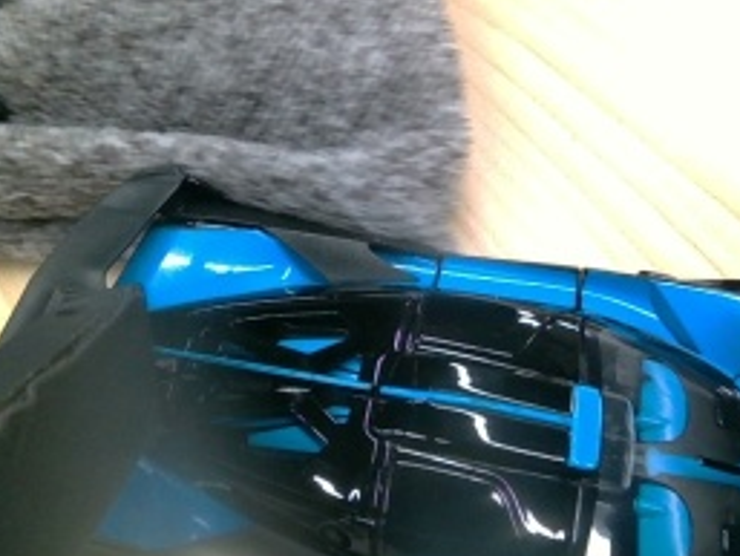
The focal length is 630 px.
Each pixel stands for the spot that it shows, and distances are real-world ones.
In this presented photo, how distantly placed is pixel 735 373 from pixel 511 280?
0.038m

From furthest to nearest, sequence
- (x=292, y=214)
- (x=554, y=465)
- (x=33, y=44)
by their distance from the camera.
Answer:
(x=33, y=44)
(x=292, y=214)
(x=554, y=465)

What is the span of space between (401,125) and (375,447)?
6.9cm

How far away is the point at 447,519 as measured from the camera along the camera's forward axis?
0.083 meters

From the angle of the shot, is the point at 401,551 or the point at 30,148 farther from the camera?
the point at 30,148

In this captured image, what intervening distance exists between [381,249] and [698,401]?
2.25 inches

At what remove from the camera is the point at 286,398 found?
9.3 centimetres

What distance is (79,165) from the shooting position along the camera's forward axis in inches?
4.96

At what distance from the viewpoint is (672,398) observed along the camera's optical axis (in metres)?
0.094

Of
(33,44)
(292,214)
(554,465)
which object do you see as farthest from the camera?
(33,44)

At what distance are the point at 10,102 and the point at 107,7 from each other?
0.099 ft

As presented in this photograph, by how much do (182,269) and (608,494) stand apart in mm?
76

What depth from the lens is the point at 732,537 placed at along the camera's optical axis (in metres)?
0.085

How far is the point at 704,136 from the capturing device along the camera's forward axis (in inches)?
5.77

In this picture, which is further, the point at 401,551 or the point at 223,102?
the point at 223,102

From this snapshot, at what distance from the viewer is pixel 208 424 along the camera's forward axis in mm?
95

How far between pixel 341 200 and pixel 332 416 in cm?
4.3

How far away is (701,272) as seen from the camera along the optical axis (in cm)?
13.0

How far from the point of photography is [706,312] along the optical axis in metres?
0.099

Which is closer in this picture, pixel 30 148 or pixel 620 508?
pixel 620 508

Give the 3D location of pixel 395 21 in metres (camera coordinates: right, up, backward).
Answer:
(0.006, 0.060, -0.146)

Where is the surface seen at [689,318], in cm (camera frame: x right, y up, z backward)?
(5.3, -0.7, -10.0)

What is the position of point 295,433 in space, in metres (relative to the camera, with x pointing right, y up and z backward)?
(-0.011, -0.022, -0.091)
